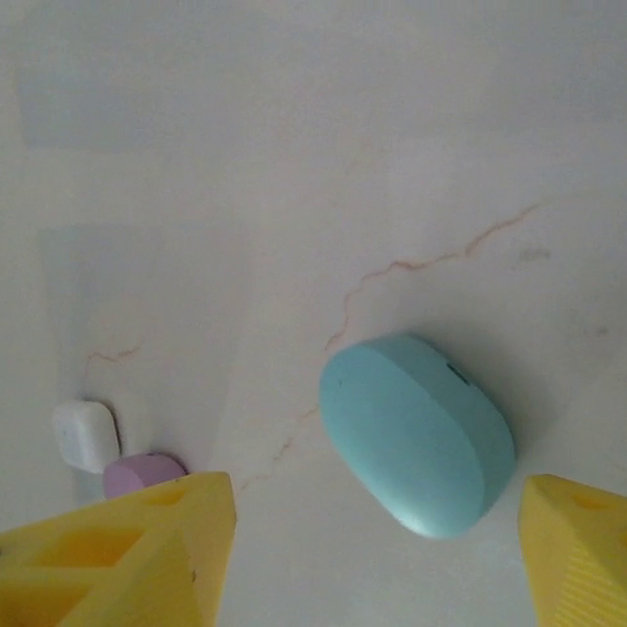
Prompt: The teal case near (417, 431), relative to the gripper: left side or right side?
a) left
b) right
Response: b

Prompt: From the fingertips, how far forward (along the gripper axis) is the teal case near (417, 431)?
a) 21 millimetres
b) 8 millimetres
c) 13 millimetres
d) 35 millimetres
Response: d

